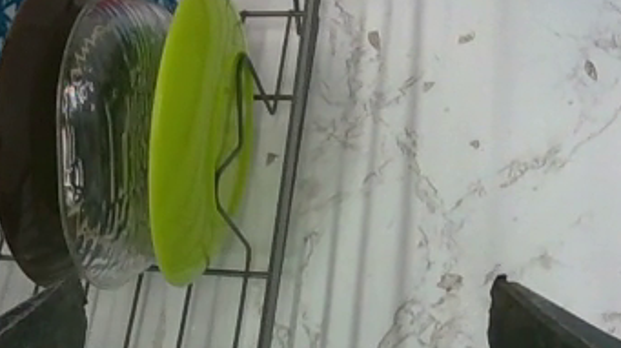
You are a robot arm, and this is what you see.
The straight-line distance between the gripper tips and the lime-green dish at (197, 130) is 16 centimetres.
